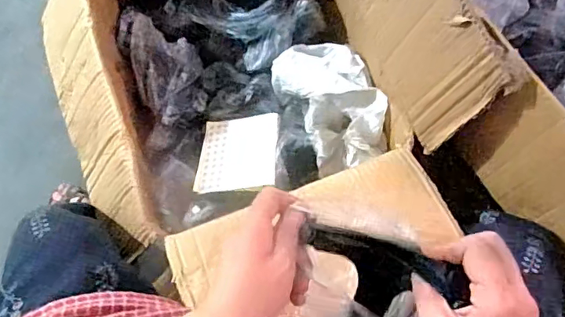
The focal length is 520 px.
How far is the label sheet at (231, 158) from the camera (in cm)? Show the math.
Endpoints: (200, 154), (278, 154)
Actual size ≈ 11.4 cm
Apparent size = 278 - 200 = 78 px
Distance = focal length × actual size / apparent size = 520 × 11.4 / 78 = 76.0 cm
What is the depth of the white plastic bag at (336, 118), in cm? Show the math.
Endpoints: (298, 44), (359, 163)
Actual size ≈ 20.3 cm
Apparent size = √((359 - 298)² + (163 - 44)²) = 134 px
Distance = focal length × actual size / apparent size = 520 × 20.3 / 134 = 78.8 cm
